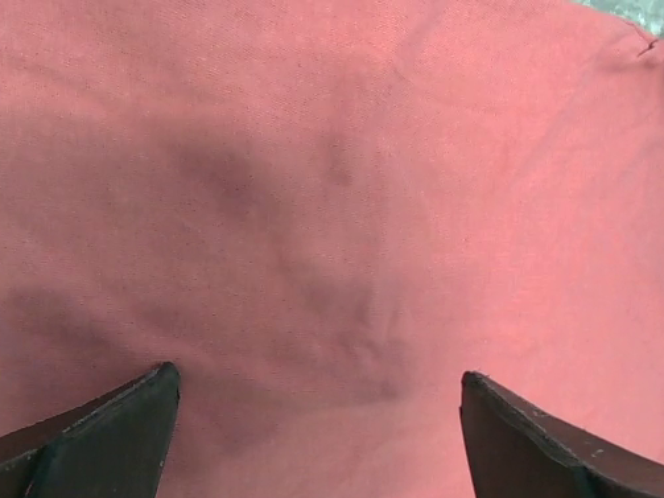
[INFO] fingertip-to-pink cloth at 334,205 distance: 6.2 cm
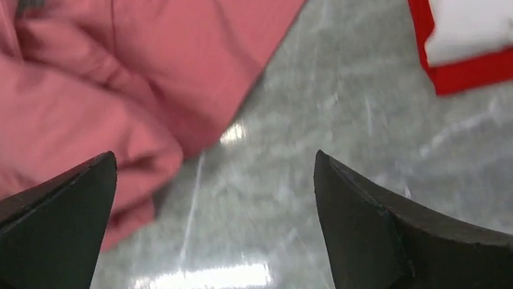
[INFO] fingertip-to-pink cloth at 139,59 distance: 19.3 cm
